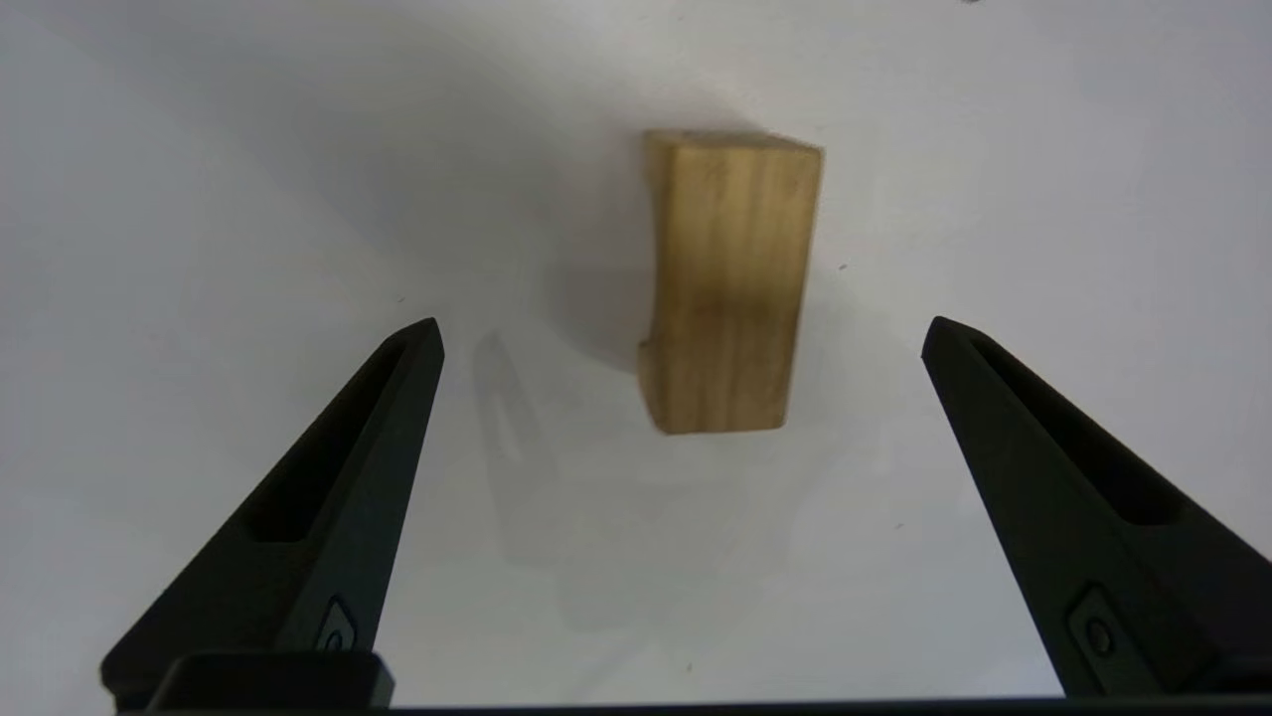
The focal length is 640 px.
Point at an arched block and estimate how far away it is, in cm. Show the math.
Position in the image: (731, 282)
Opposite edges: (655, 281), (805, 286)
Span in pixels = sqrt((805 - 655)^2 + (286 - 281)^2) = 150 px
True span ≈ 3.0 cm
Distance from the camera = focal length * true span / span in pixels = 640 * 3.0 / 150 = 12.8 cm
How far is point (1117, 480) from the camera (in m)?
0.08
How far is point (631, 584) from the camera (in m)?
0.20
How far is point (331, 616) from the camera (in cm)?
7.3
